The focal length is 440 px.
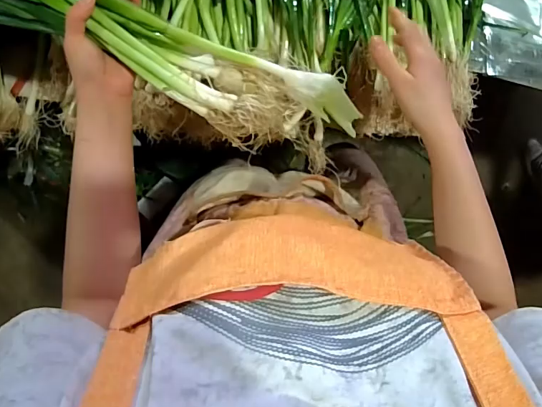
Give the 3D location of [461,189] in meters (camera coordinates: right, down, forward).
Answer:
(0.192, -0.010, 0.418)

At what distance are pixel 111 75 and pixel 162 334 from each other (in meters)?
0.252

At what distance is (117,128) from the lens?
39.1 cm

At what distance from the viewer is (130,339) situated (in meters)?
0.249

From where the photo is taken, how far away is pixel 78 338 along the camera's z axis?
286 mm

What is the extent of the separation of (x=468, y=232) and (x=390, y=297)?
204 mm

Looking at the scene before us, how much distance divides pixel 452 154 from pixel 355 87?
8.33 inches

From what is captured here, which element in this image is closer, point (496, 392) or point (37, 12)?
point (496, 392)

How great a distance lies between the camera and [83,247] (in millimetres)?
375

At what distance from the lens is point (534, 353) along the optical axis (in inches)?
10.67

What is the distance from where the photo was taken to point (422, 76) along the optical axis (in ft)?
1.355

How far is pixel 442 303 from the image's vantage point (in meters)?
0.258

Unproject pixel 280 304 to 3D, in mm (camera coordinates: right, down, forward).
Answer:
(6, 61, 261)

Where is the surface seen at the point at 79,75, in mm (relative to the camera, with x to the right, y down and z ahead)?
(-176, -115, 368)

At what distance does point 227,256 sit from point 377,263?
96 millimetres

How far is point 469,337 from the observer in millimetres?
240

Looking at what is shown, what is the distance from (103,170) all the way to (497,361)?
354 mm

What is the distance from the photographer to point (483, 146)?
1490 millimetres

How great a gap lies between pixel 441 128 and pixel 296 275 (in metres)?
0.246
